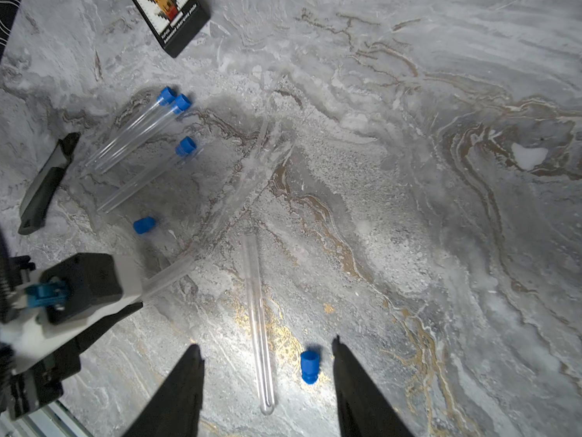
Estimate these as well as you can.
Question: Specify the displacement of the fingertips to the marble, resolved along the gripper's left-right, up-down and forward-back axes. Report lengths in cm.
Answer: right by 12.9 cm; up by 4.7 cm; forward by 16.7 cm

Question: gripper pushed 8 cm where it points... still short of the test tube at (250, 260)?
Answer: yes

Question: Is the blue stopper at (310, 357) within 5.1 cm of the gripper's line of approach?
Answer: no

Question: how far do the fingers have to go forward to get to the blue stopper at (310, 357)
Report lengths in cm.
Answer: 8.4 cm

Question: how much do we shift the wrist sideways to center the fingers on the test tube at (250, 260)
Report lengths in cm.
Answer: left by 2.3 cm

